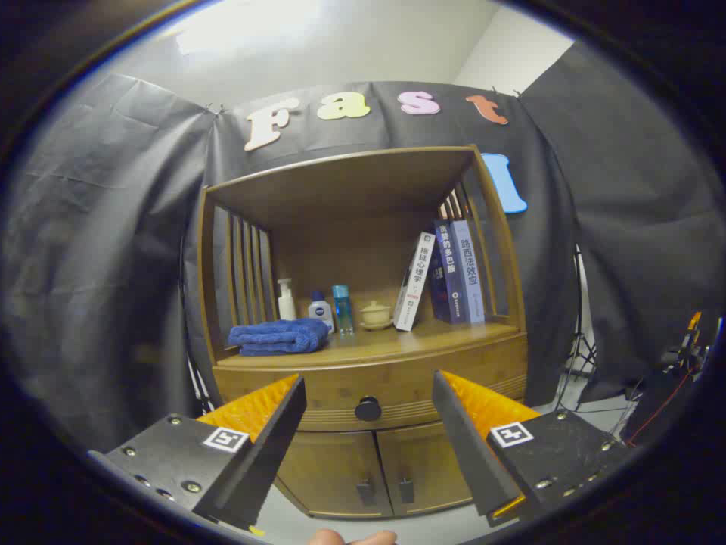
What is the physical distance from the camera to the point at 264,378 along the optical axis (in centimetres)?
34.3

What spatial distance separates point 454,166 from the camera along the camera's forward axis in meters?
0.446

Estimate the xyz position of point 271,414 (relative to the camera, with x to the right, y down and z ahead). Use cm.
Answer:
(-4.3, 7.3, 8.9)

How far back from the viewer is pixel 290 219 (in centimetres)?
66.4

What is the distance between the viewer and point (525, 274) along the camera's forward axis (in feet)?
2.449

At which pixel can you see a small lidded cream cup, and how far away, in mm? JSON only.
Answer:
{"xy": [375, 314], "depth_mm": 598}

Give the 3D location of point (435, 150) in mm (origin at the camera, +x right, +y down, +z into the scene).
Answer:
(130, -258, 389)

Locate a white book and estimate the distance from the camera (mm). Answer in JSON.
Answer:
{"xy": [415, 281], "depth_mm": 538}

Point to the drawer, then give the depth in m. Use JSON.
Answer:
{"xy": [334, 393], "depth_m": 0.335}

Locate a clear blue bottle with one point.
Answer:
(342, 309)

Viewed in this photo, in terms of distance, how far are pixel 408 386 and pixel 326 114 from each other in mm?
1142

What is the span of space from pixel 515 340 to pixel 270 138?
1.156 m

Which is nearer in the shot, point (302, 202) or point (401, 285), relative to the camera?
point (302, 202)

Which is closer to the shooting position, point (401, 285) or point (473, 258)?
point (473, 258)

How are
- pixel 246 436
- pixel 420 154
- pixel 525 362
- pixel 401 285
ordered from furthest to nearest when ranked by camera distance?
pixel 401 285, pixel 420 154, pixel 525 362, pixel 246 436

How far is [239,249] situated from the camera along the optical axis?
543 mm

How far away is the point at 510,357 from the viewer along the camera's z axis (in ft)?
1.069

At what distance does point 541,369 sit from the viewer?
0.727 metres

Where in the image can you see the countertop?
(403,341)

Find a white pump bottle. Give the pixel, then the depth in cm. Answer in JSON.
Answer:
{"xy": [286, 300], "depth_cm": 65.2}

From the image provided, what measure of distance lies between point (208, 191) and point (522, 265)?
0.959m

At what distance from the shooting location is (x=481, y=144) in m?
0.798

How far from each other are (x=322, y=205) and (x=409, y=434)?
23.53 inches
